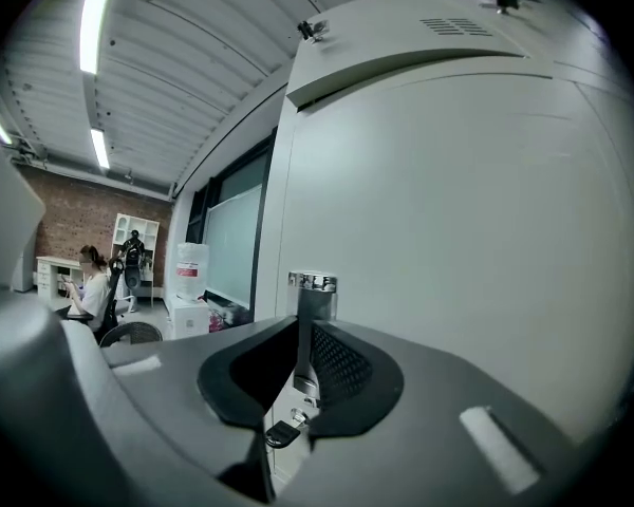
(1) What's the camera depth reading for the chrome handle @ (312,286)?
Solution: 112 mm
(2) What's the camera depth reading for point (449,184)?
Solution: 66 mm
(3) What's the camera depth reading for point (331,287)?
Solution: 106 mm
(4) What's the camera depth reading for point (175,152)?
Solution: 1801 mm
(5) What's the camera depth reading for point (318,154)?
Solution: 116 mm
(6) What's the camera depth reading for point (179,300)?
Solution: 992 mm
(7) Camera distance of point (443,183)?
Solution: 68 mm
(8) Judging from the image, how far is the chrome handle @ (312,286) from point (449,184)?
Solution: 104 mm
